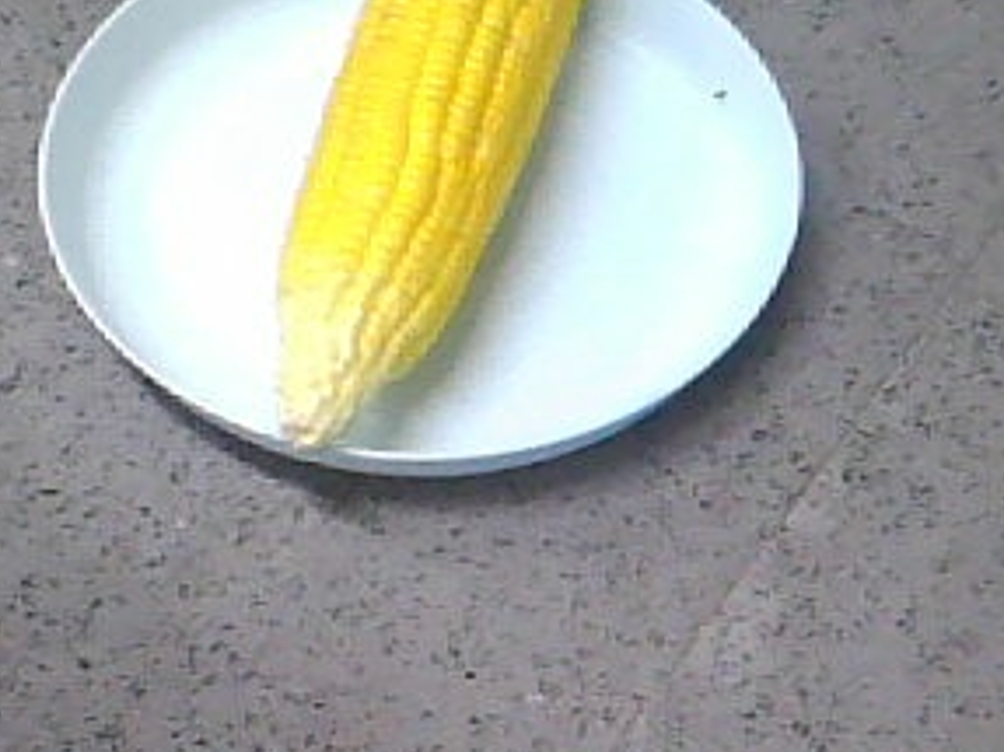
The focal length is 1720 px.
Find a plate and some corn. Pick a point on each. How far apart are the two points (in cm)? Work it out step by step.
Plate: at (641, 239), depth ~ 42.7 cm
Corn: at (470, 8), depth ~ 40.4 cm
Difference across the image ~ 6.6 cm
Depth difference = 42.7 - 40.4 = 2.3 cm
Total distance = sqrt(difference across the image**2 + depth difference**2) = sqrt(6.6**2 + 2.3**2) = 7.0 cm
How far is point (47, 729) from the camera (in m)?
0.353
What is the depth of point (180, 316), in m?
0.408
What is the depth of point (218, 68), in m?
0.452
